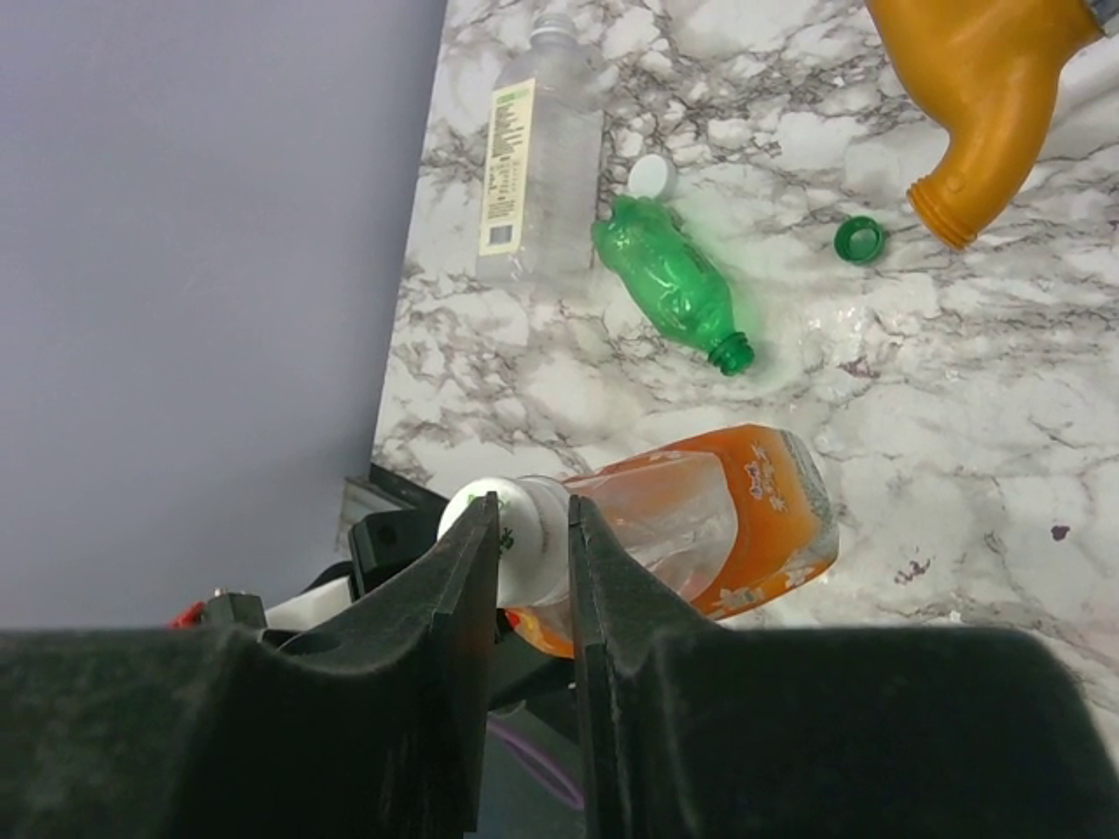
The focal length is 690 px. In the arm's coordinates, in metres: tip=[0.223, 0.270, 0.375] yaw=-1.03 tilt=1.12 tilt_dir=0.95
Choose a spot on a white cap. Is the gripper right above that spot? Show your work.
White cap: at (527, 533)
Going straight down, the gripper lands at: (939, 495)
Error right in the picture: about -0.005 m
Error up in the picture: about -0.005 m
Picture right, in the arm's axes = (cos(yaw), sin(yaw)) = (cos(-1.03), sin(-1.03)) = (0.515, -0.857)
Picture up, in the arm's axes = (-sin(yaw), cos(yaw)) = (0.857, 0.515)
Move = error right * picture right + error up * picture up = -0.005 * (0.515, -0.857) + (-0.005) * (0.857, 0.515) = (-0.007, 0.002) m
New position = tip + move = (0.223, 0.270) + (-0.007, 0.002) = (0.216, 0.272) m
Distance to move = sqrt((-0.007)^2 + 0.002^2) = 0.007 m
Lined up (within 0.02 m)? 0.007 < 0.02, so yes
